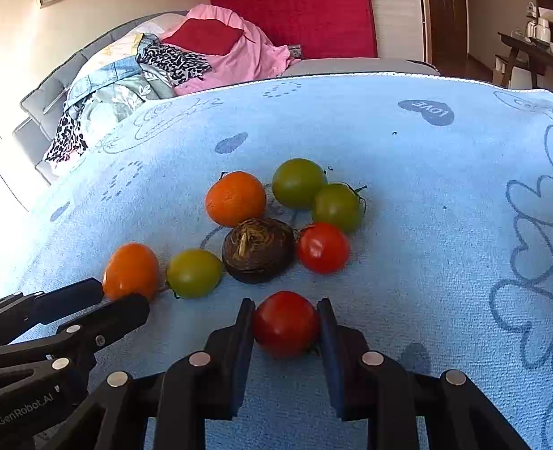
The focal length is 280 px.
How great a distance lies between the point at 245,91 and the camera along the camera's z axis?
1.308 feet

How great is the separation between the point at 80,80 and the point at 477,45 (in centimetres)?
512.4

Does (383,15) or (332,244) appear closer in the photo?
(332,244)

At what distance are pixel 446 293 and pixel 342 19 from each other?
3.020 metres

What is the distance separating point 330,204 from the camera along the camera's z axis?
149 millimetres

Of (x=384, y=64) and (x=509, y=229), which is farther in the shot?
(x=384, y=64)

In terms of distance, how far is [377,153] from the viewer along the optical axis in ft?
0.688

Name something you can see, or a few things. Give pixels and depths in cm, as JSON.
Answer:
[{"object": "blue terry towel", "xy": [421, 213], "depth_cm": 15.7}, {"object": "glossy red tomato", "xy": [285, 322], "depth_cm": 10.4}]

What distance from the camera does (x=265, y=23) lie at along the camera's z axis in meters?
2.459

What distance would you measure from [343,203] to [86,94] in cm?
123.2

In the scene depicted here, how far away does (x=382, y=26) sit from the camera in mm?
2287

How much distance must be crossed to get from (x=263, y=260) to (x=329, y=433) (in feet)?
0.291

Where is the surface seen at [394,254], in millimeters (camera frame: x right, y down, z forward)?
(66, 16, 142)

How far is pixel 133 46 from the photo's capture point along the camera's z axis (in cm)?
108.0

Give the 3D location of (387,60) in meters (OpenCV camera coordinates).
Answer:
(0.821, -1.254, 1.688)

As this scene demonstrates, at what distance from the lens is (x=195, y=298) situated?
14.9 cm

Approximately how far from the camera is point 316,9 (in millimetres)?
2176

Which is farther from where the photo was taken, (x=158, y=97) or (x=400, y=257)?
(x=158, y=97)
